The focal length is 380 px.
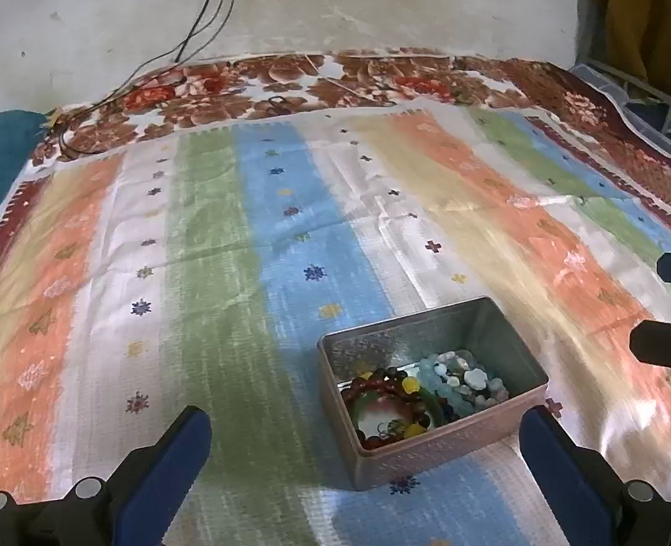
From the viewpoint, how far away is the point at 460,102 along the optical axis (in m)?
0.842

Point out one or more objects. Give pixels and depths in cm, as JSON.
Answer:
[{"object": "bed", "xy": [556, 87], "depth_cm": 94.1}, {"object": "striped cloth", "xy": [234, 280], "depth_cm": 39.0}]

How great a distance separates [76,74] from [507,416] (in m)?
1.148

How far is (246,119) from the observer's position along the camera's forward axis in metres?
0.737

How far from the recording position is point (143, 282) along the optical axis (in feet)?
1.266

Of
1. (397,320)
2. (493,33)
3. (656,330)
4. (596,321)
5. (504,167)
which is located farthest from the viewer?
(493,33)

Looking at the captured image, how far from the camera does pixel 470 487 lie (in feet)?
0.730

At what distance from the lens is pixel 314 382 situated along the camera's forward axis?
299 mm

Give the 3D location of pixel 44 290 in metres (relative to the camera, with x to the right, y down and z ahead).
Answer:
(-0.362, 0.012, 0.372)

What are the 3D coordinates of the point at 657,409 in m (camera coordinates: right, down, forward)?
(0.308, 0.125, 0.252)

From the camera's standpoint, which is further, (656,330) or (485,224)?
(485,224)

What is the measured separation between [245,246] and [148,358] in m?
0.175

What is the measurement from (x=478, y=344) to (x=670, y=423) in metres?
0.223

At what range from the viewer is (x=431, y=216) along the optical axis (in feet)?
1.547

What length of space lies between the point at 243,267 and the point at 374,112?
0.536m

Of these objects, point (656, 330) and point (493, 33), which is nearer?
point (656, 330)

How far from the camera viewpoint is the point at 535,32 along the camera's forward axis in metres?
0.977

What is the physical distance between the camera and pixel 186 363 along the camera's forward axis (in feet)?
1.005
